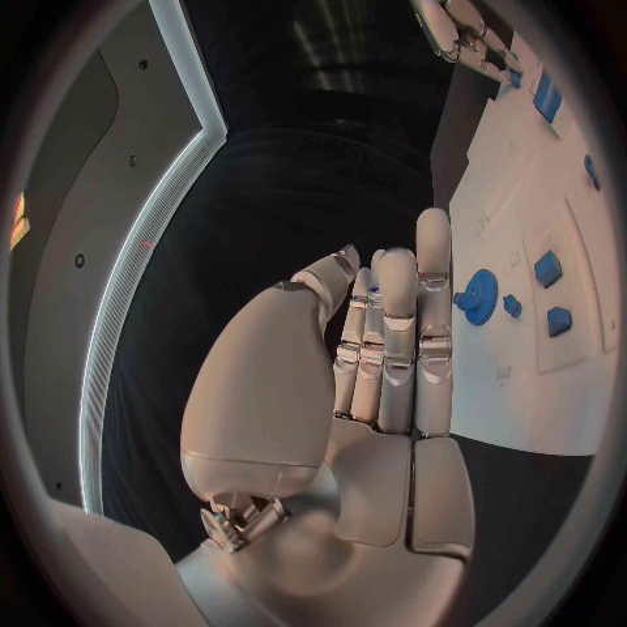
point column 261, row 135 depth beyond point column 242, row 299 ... 0.318 metres
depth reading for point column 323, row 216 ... 0.770 metres
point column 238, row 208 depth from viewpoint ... 0.863 metres
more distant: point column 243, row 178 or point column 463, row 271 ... Point column 243, row 178
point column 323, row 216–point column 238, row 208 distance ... 0.479 metres
